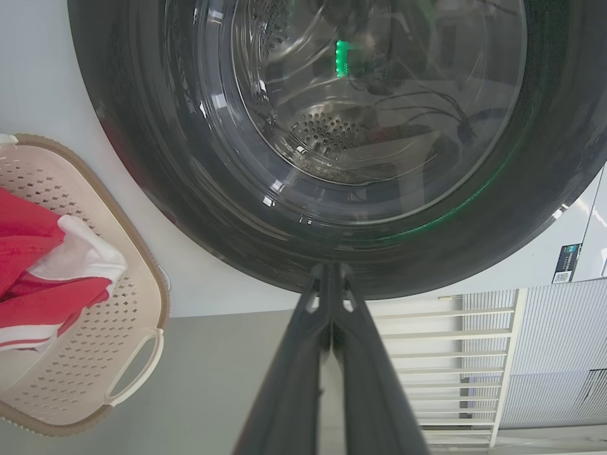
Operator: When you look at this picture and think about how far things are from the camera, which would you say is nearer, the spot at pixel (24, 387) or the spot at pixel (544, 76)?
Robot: The spot at pixel (544, 76) is nearer.
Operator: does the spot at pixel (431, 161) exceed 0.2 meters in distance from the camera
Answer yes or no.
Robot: Yes.
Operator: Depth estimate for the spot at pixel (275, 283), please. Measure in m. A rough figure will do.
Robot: 0.42 meters from the camera.
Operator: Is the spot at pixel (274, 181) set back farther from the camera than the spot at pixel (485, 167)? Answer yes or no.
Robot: Yes.
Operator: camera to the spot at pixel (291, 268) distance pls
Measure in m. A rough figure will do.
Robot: 0.42 meters.
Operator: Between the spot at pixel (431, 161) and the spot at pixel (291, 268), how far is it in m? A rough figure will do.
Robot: I get 0.23 meters.
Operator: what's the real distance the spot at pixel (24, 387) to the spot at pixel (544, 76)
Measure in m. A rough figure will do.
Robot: Best guess: 0.69 meters.
